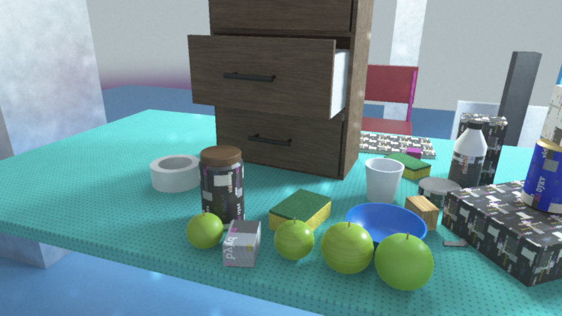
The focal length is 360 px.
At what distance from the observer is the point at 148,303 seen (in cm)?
152.6

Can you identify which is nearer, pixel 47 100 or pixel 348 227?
pixel 348 227

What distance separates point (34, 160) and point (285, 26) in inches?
29.16

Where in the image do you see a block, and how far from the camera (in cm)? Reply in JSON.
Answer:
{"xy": [423, 210], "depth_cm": 63.3}

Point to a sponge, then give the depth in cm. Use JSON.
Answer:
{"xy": [411, 166], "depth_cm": 85.6}

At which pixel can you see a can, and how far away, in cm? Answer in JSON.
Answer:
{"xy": [436, 189], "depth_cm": 72.8}

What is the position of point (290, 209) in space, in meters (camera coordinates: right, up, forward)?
(0.016, -0.091, 0.635)

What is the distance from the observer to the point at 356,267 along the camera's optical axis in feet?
1.658

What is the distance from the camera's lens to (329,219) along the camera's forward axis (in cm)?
68.0

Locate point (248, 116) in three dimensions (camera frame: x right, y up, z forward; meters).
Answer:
(-0.080, 0.102, 0.880)

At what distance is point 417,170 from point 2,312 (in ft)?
5.627

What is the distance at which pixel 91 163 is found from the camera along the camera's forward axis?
36.43 inches

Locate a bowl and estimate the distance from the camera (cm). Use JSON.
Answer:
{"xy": [386, 221], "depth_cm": 65.7}

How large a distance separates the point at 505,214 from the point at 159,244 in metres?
0.570

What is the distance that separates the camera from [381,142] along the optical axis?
1.076m

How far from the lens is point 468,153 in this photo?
73.5cm

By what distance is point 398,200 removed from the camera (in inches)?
29.70

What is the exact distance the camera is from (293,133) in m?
0.845

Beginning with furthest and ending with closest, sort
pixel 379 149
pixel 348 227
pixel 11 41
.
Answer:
1. pixel 11 41
2. pixel 379 149
3. pixel 348 227

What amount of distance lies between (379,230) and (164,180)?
1.493ft

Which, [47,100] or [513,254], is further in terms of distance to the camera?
[47,100]
